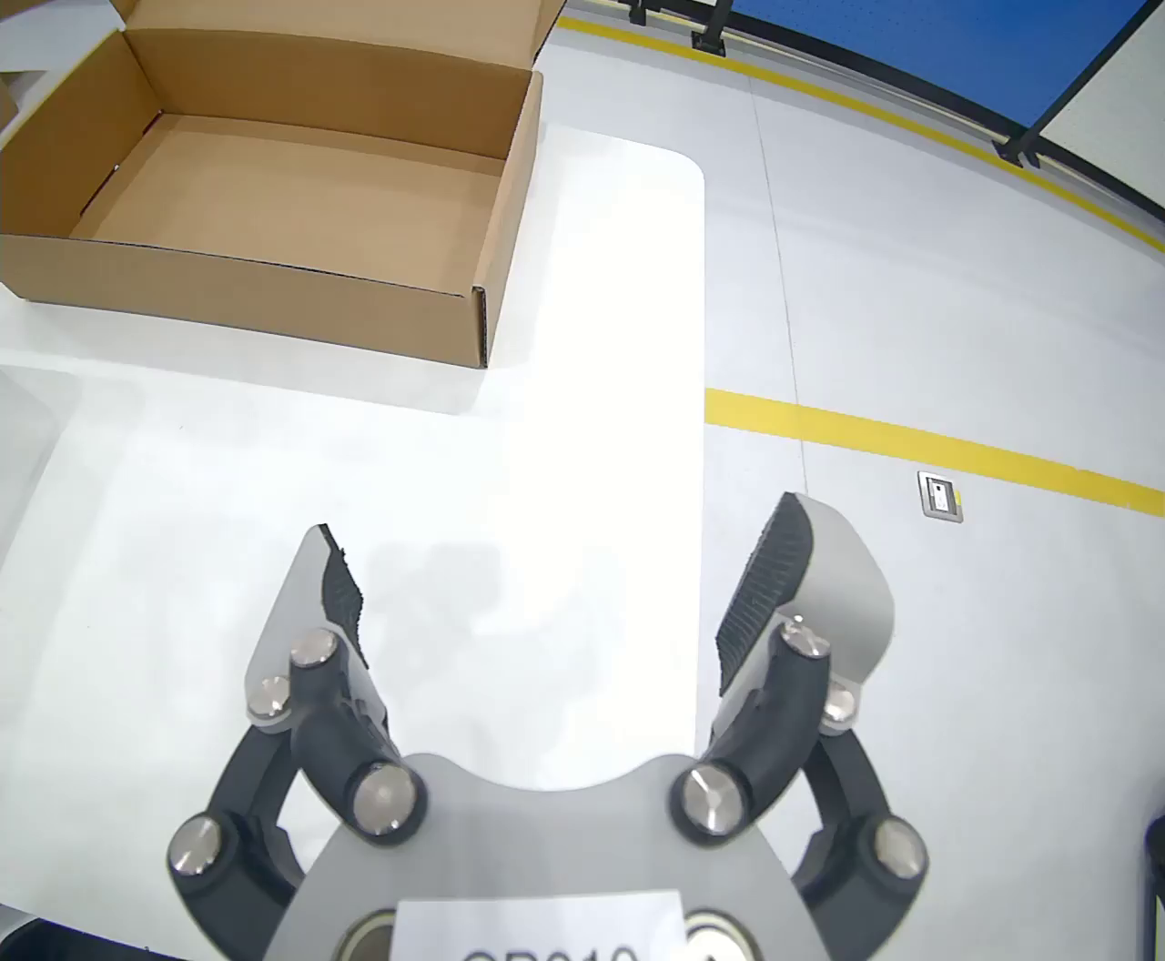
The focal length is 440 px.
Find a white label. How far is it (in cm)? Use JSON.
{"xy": [641, 925], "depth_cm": 4.7}
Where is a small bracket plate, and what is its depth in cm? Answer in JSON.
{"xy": [940, 495], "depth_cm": 93.0}
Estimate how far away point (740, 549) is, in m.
0.824
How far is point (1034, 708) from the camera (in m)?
0.831
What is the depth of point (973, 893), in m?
0.715
